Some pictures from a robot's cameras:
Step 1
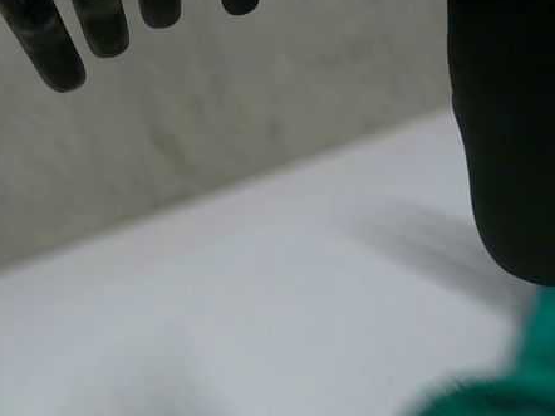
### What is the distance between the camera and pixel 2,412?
Around 406 mm

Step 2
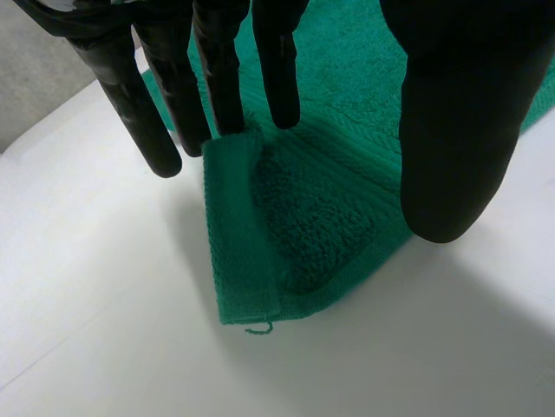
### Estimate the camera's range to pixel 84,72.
Around 575 mm

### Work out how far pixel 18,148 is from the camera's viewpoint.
Around 504 mm

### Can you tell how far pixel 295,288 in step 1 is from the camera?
Around 499 mm

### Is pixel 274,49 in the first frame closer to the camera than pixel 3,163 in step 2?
No

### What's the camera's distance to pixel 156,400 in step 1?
Around 386 mm

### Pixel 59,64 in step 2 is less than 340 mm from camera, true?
No

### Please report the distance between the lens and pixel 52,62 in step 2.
Around 550 mm

